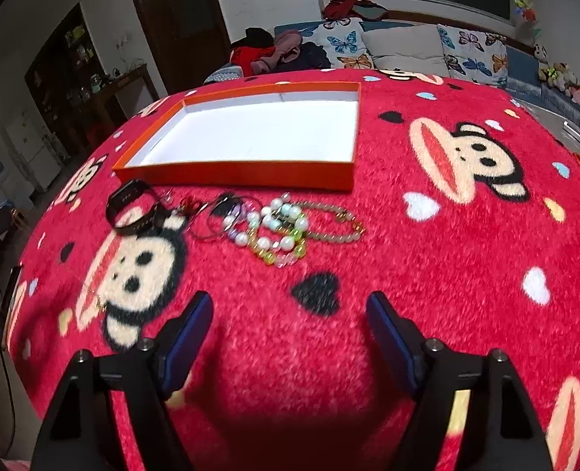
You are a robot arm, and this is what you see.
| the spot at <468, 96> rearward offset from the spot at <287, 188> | 7 cm |
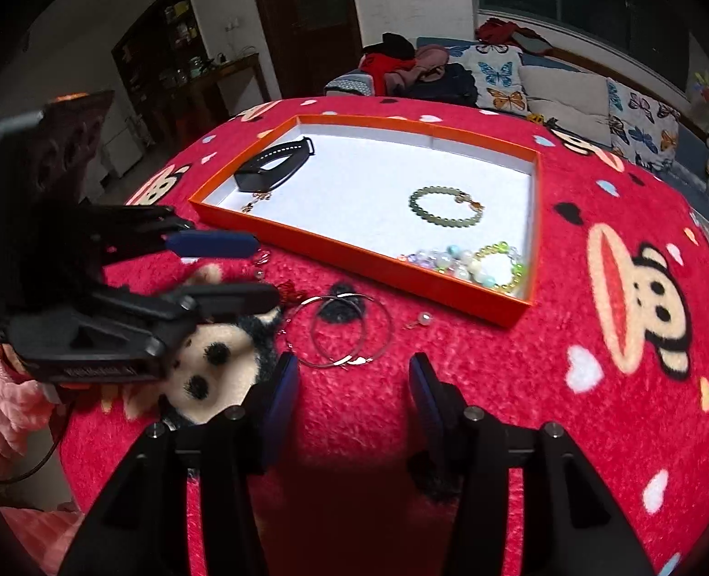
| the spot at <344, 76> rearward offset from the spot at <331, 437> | 97 cm |
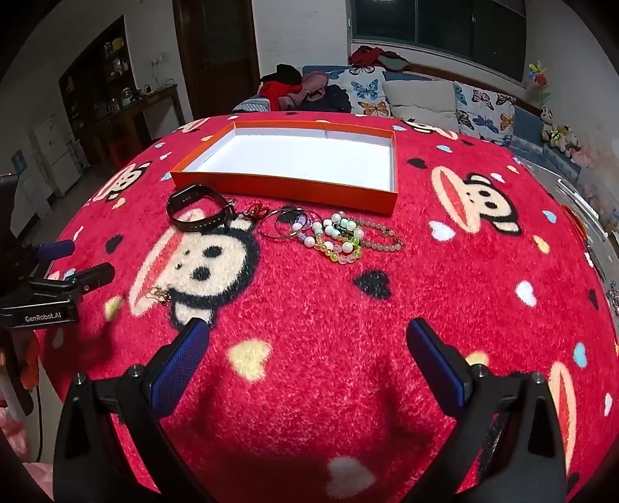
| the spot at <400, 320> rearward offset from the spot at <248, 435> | 5 cm |
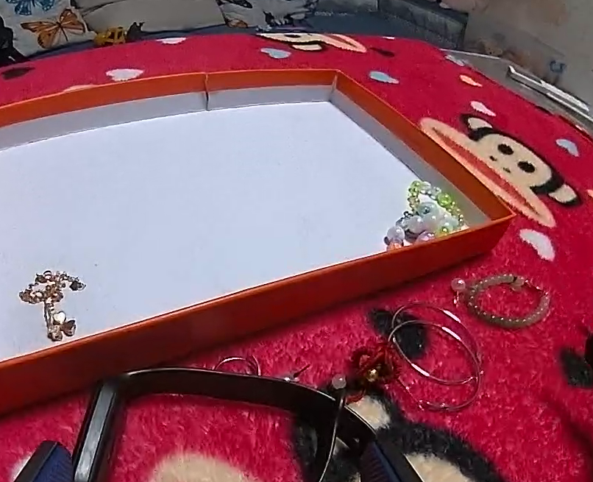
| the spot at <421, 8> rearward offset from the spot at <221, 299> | 182 cm |
